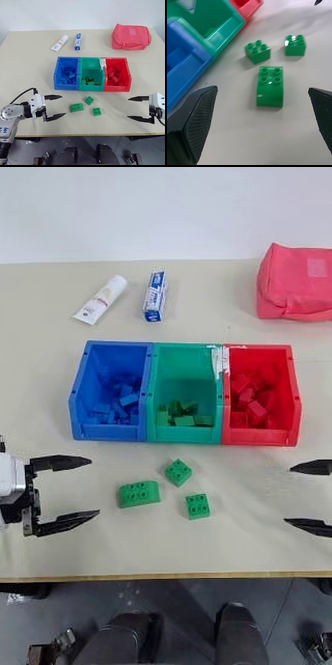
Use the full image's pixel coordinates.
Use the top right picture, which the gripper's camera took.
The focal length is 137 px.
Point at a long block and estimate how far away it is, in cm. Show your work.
Location: (270, 86)
Endpoints: (257, 86), (283, 87)
Size in pixels = sqrt((283 - 257)^2 + (87 - 86)^2) = 26 px
True size ≈ 2.9 cm
Depth = focal length * true size / size in pixels = 137 * 2.9 / 26 = 15.3 cm
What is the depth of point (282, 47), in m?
0.248
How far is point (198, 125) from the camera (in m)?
0.067
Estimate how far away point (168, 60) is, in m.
0.181
